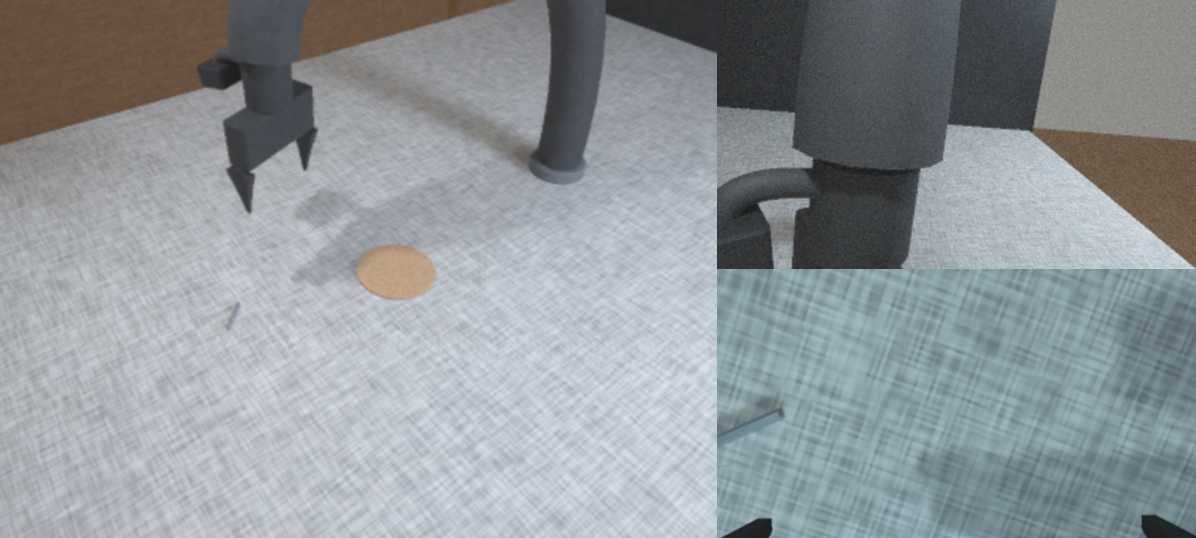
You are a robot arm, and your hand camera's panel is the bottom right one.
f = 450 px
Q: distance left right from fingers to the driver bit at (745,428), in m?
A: left 0.11
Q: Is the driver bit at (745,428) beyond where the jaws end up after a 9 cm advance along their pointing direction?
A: yes
